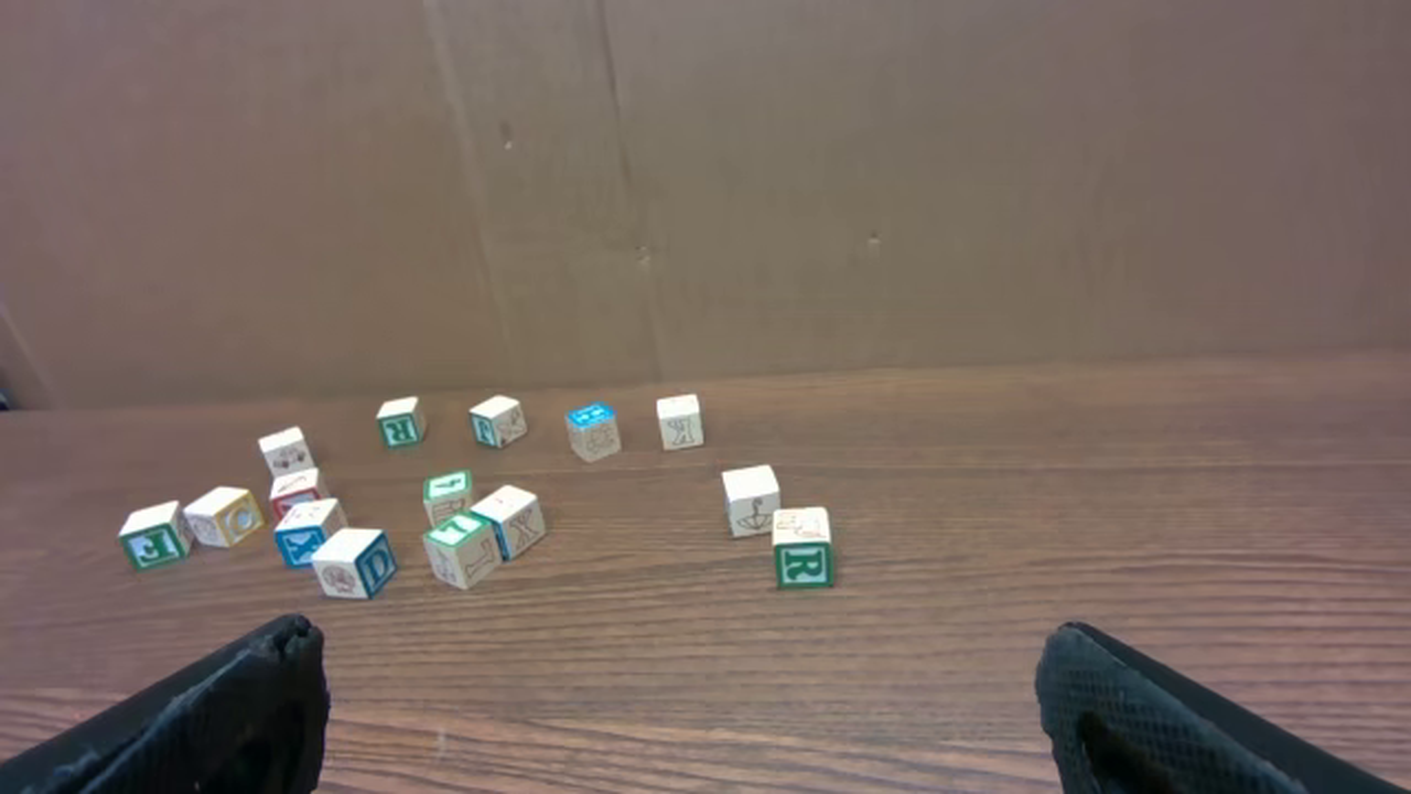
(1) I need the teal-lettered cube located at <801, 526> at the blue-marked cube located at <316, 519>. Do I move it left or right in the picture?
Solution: left
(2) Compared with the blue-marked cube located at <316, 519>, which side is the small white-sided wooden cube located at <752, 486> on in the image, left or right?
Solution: right
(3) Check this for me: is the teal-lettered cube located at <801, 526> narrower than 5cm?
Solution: yep
